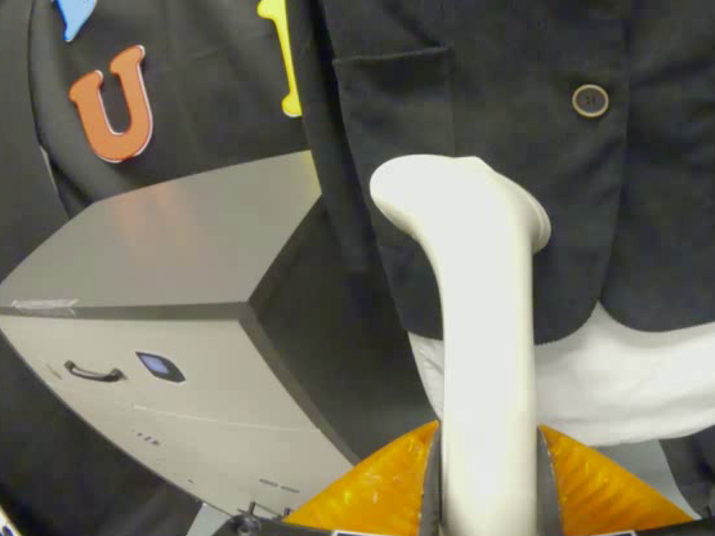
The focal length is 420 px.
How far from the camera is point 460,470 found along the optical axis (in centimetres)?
10.6

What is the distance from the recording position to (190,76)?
2.450 ft

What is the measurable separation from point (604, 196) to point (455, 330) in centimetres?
16.8

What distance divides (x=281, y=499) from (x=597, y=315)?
1.699 feet

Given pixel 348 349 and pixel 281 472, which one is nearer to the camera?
pixel 348 349

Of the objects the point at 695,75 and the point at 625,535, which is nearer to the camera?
the point at 625,535

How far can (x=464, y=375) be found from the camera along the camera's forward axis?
12.6cm

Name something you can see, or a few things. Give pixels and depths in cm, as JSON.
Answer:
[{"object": "garment steamer", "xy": [482, 360], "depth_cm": 12.5}, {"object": "jacket", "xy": [564, 50], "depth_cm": 19.3}, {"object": "cabinet", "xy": [175, 335], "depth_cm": 28.5}]

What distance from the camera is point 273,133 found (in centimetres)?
81.0

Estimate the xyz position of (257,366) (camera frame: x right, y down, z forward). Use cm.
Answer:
(-7.5, 7.7, 28.1)

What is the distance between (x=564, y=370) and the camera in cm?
29.6

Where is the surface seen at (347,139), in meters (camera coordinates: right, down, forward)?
(-0.013, -0.109, 0.302)

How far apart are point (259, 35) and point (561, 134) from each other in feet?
2.325

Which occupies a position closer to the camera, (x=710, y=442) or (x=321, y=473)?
(x=321, y=473)

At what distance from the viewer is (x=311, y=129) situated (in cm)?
31.6

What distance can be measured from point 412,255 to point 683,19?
10.49 inches

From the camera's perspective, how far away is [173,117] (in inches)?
32.02

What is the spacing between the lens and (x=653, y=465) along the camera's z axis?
0.802 metres
